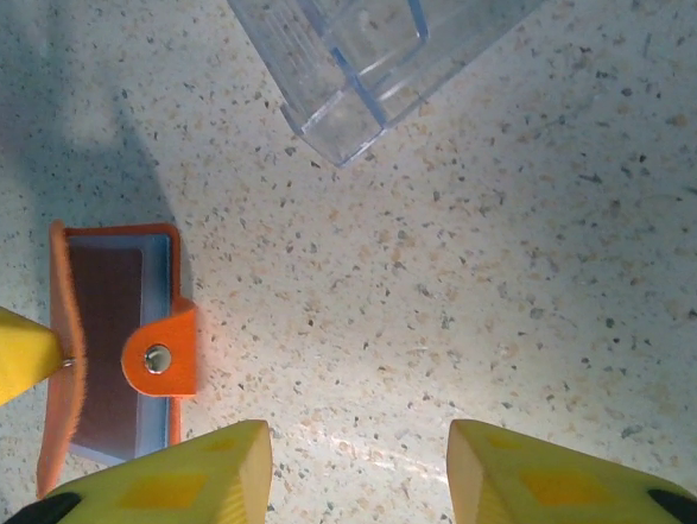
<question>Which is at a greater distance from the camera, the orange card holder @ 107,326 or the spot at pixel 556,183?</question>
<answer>the orange card holder @ 107,326</answer>
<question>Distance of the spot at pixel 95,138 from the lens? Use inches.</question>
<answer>8.6in</answer>
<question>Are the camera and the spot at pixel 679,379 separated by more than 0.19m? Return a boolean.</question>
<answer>false</answer>
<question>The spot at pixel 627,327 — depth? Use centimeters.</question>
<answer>11.7cm</answer>
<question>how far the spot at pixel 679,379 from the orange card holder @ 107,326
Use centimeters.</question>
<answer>20.1cm</answer>
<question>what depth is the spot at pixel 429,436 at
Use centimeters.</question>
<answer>14.1cm</answer>
